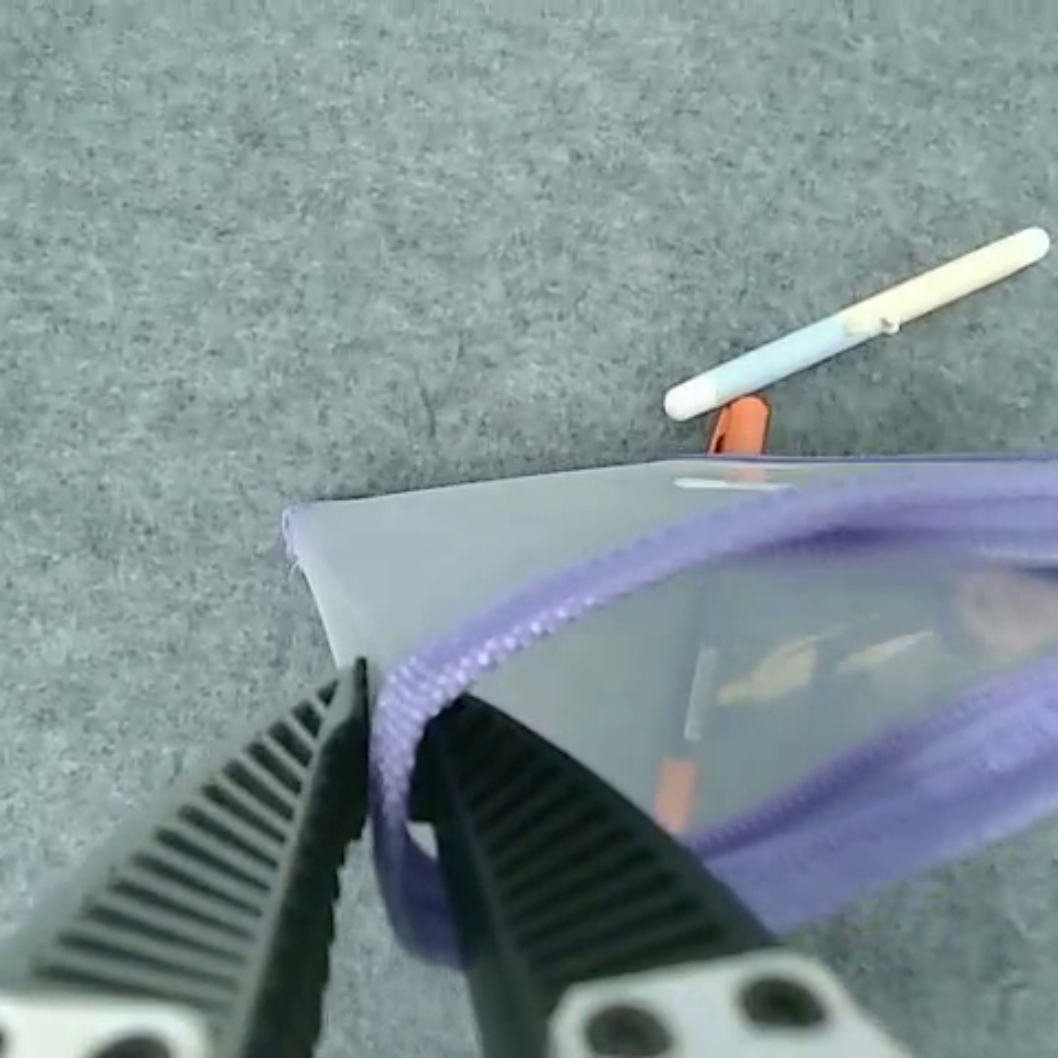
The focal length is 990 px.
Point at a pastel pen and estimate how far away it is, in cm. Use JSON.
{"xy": [854, 331], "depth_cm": 31.8}
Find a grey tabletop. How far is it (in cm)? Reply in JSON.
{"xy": [82, 267], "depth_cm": 32.5}
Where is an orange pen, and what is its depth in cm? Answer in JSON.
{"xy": [743, 426], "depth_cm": 31.1}
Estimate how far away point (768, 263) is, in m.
0.33
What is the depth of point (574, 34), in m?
0.35
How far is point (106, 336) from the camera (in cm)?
32.0
